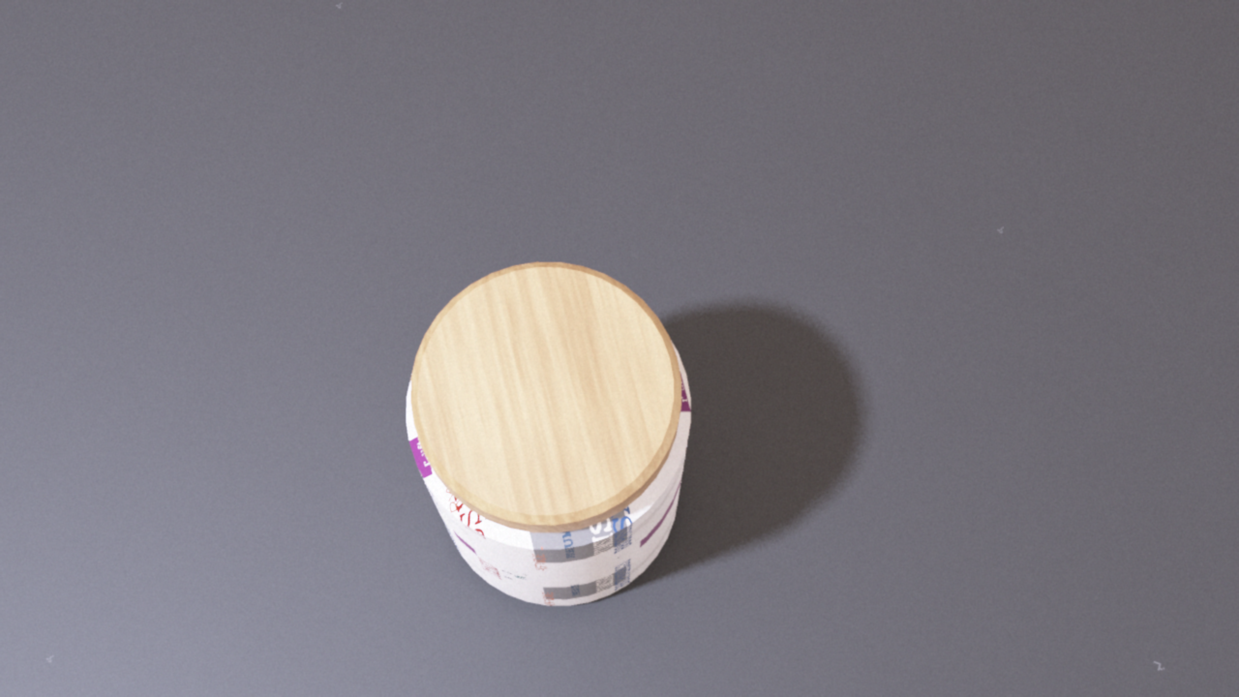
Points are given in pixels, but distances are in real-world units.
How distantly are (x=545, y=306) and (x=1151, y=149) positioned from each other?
0.24 m

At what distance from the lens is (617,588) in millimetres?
560

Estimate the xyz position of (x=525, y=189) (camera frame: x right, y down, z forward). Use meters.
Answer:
(-0.030, -0.051, 0.606)

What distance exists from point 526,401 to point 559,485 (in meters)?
0.02

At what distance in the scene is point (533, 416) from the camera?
0.46 m

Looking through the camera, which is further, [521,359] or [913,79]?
[913,79]

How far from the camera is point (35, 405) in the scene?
587 mm

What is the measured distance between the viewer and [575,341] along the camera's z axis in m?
0.46

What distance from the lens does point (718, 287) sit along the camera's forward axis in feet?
1.96

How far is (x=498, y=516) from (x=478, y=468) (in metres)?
0.01

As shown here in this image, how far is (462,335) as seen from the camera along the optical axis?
0.46m

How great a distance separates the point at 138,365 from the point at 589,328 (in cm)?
19.1

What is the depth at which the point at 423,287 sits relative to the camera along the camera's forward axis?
23.50 inches

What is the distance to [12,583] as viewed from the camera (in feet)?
1.88

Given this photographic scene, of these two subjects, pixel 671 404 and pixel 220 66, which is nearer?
pixel 671 404

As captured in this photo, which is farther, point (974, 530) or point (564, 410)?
point (974, 530)

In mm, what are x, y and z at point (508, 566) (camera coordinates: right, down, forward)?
(-30, 58, 506)
